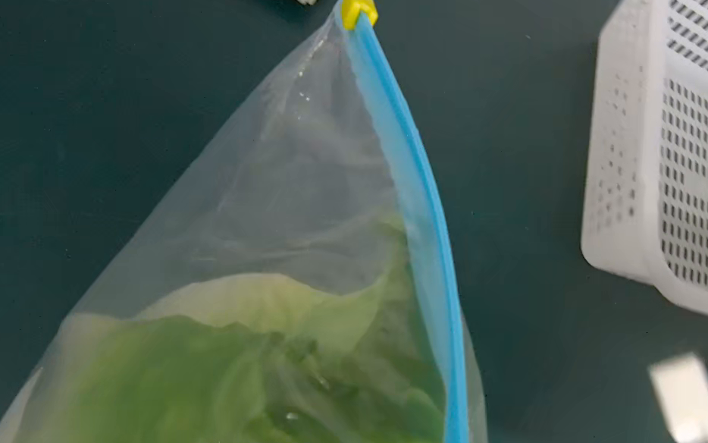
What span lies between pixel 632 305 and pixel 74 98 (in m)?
0.382

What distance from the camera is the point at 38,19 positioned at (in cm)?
30.1

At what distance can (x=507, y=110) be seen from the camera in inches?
14.56

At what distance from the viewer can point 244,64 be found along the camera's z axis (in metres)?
0.324

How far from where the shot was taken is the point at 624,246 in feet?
0.976

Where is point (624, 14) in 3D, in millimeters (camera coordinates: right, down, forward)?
(199, -144, 354)

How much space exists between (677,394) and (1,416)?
293 mm

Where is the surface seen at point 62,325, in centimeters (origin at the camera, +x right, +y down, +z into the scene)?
(-13.2, 4.8, 27.6)

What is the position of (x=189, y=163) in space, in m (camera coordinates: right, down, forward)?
(-0.083, -0.028, 0.306)

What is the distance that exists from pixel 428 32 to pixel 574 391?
0.262 m

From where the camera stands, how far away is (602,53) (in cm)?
38.6

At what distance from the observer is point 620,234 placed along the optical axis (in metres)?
0.301

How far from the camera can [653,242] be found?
0.255m

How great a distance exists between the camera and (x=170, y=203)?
297 mm

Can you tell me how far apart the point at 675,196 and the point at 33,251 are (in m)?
0.441

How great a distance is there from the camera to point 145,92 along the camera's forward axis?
0.307 metres
